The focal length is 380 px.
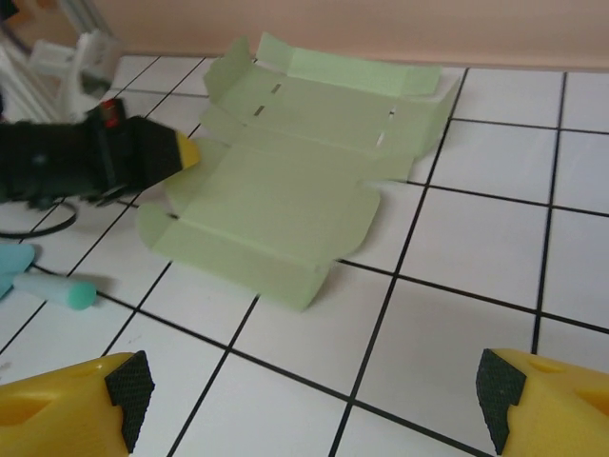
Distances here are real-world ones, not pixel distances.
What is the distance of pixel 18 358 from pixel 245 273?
20.8cm

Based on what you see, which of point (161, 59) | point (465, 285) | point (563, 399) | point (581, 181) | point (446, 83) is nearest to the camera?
point (563, 399)

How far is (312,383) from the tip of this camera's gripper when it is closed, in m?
0.18

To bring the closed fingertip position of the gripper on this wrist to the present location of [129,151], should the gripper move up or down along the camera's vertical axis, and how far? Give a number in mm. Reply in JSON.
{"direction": "up", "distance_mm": 96}

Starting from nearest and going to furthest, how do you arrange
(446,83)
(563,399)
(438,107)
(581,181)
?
(563,399) → (581,181) → (438,107) → (446,83)

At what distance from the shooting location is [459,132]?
1.245ft

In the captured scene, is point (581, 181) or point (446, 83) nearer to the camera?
point (581, 181)

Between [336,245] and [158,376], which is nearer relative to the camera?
[158,376]

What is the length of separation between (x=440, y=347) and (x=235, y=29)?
1.793ft

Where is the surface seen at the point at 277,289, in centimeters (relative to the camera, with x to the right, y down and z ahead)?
(-2.2, 4.7, 31.0)

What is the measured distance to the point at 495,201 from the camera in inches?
12.57

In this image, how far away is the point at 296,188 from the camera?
377 millimetres

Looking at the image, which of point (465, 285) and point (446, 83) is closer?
point (465, 285)

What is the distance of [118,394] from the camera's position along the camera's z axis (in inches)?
3.16

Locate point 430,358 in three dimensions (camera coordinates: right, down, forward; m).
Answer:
(0.085, 0.085, 0.252)

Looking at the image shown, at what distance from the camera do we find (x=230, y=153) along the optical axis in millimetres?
417

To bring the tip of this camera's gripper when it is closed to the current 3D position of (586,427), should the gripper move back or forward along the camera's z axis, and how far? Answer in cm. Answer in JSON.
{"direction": "back", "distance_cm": 3.4}

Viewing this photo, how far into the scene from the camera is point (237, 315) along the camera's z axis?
0.30 m

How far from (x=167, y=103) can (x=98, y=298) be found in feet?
1.04

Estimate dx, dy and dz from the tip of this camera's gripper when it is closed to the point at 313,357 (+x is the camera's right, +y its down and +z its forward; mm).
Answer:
(5, 55, 176)

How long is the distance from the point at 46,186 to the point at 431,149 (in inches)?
13.09

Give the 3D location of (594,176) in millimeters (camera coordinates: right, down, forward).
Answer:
(245, -47, 314)

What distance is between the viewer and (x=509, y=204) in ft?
1.03

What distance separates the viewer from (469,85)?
1.383 ft

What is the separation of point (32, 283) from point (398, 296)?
329 mm

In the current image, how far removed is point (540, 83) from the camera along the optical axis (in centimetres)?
40.0

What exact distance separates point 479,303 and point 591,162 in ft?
0.58
